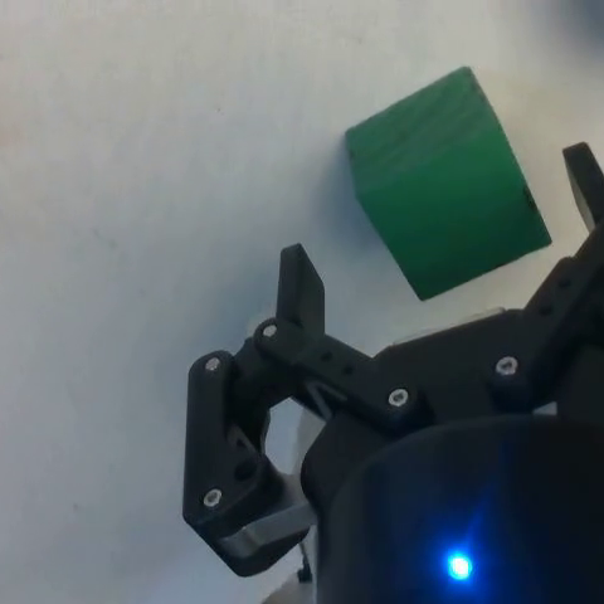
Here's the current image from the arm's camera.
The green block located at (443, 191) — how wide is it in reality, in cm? 4.7 cm
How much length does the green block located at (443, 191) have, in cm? 6.7 cm
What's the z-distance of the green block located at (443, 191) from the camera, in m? 0.237 m
